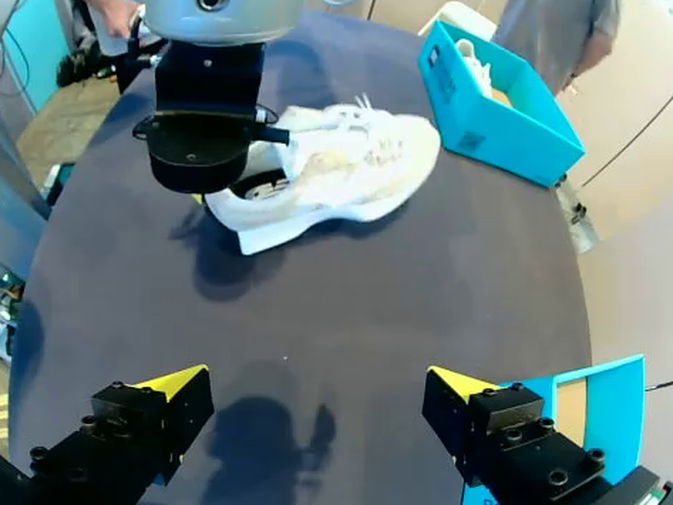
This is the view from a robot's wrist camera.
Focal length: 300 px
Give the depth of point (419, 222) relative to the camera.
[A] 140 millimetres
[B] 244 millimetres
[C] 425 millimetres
[C] 425 millimetres
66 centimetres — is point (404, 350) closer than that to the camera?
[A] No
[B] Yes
[B] Yes
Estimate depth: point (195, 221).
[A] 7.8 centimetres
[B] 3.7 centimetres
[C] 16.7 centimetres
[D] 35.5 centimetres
[D] 35.5 centimetres
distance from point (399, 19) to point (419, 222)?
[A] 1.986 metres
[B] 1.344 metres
[A] 1.986 metres
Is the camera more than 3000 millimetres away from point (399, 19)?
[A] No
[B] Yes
[A] No
